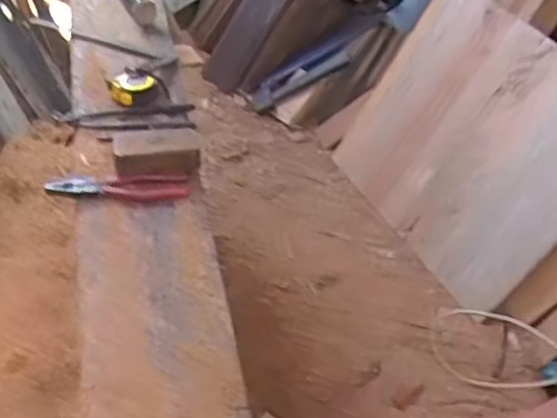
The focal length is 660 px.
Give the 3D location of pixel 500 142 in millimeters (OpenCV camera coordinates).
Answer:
(544, -163, 1627)

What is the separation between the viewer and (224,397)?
0.719m

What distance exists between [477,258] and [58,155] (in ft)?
3.475

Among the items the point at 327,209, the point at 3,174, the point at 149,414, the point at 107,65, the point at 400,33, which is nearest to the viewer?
the point at 149,414

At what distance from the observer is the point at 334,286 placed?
5.411 ft

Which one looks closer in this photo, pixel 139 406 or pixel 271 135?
pixel 139 406

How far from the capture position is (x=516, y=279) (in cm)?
163.2

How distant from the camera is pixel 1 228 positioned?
54.91 inches

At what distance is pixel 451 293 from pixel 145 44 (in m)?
0.977

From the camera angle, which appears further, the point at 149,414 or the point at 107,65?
the point at 107,65

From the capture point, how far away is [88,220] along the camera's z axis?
34.37 inches

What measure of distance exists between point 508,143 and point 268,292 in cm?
68.8

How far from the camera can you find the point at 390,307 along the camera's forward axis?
5.349ft

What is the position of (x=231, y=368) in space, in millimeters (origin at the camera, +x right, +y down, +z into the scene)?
(-53, 179, 738)

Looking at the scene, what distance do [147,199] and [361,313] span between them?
2.703 feet

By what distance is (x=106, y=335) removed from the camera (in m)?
0.761

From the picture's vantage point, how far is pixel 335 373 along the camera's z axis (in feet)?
4.795

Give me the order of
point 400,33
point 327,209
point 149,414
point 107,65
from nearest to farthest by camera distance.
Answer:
point 149,414, point 107,65, point 327,209, point 400,33

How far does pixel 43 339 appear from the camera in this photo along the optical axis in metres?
1.127

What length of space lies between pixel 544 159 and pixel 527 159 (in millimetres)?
38

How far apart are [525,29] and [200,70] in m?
0.888

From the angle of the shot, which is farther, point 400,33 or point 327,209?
point 400,33

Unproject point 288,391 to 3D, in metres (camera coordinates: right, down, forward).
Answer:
(0.020, 0.387, 1.399)
